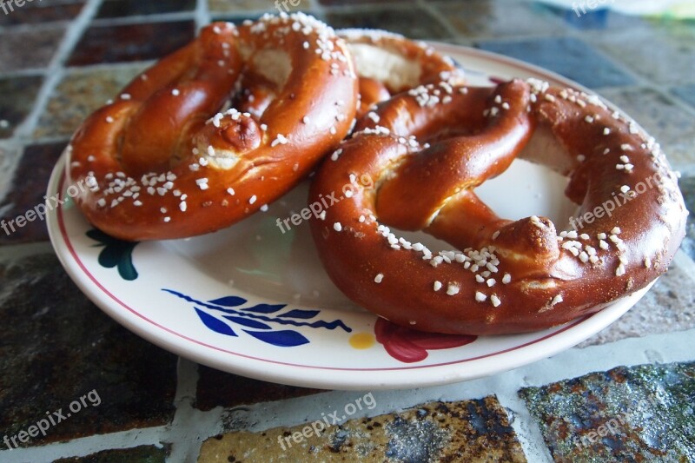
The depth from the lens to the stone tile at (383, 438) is 0.295m.
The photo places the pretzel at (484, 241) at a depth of 0.313m.
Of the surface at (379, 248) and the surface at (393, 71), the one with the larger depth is the surface at (393, 71).
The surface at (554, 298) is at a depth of 0.291m.
